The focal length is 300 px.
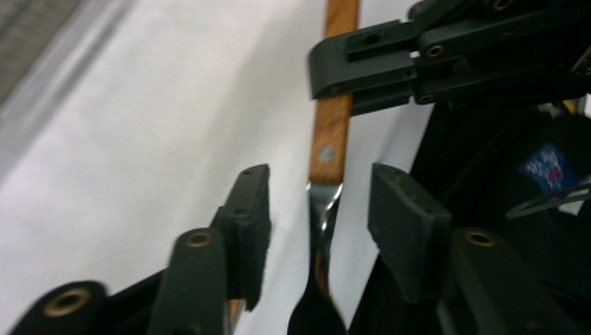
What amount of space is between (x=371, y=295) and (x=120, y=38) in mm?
233

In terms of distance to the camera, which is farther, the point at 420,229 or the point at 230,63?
the point at 230,63

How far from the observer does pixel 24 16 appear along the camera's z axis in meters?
0.161

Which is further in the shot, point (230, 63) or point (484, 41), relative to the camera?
point (230, 63)

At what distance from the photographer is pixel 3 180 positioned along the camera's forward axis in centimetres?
16.9

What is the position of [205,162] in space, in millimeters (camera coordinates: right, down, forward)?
(-56, -3, 189)

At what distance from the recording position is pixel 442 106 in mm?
226

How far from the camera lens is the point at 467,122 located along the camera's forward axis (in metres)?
0.236

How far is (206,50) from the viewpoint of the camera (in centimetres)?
20.4

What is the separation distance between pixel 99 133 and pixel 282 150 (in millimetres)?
112

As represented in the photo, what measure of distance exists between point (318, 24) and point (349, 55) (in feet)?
0.391

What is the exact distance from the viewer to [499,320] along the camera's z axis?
4.9 cm

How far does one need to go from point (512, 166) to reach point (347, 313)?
7.41 inches

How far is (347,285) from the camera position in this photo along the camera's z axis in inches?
7.38

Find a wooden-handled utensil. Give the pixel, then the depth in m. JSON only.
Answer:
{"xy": [333, 119], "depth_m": 0.127}

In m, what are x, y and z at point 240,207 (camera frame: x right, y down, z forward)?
(-0.014, 0.010, 0.078)

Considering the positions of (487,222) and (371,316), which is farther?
(487,222)

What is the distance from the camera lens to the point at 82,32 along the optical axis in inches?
7.56
